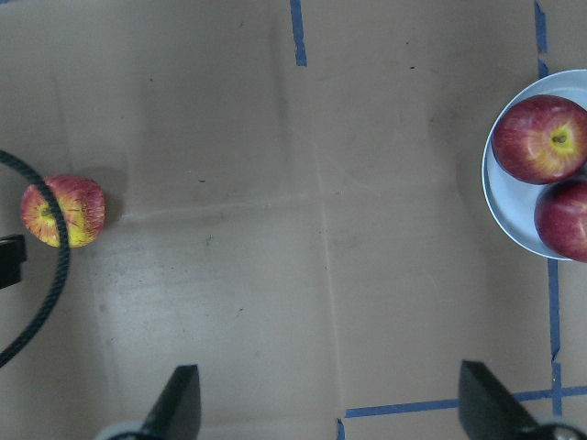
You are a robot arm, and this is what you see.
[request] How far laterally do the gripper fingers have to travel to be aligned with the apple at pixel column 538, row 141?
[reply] 19.2 centimeters right
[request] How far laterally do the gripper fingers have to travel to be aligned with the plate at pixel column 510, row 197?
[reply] 20.1 centimeters right
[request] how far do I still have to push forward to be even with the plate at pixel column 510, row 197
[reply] About 26.7 centimeters
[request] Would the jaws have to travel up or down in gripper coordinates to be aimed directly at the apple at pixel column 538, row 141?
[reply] Up
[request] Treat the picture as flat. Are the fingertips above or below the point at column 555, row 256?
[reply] Below
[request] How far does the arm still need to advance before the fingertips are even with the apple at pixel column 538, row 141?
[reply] About 20.5 centimeters
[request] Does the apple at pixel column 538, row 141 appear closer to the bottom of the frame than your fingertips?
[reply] No
